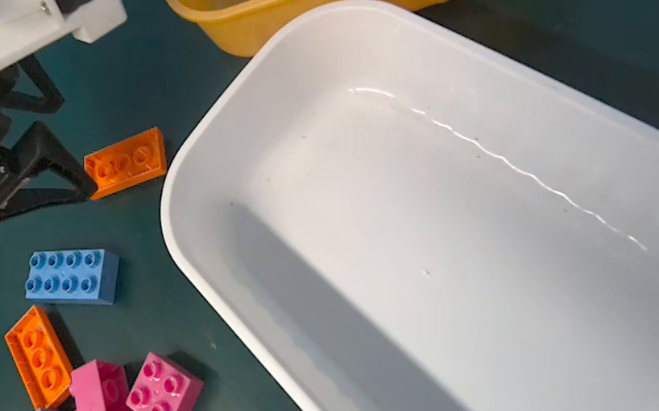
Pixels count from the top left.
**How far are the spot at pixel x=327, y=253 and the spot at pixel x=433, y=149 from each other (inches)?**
~3.1 inches

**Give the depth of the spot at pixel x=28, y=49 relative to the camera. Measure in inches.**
~9.3 inches

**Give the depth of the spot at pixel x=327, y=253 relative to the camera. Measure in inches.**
~12.7 inches

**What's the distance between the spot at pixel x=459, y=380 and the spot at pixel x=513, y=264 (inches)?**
~2.3 inches

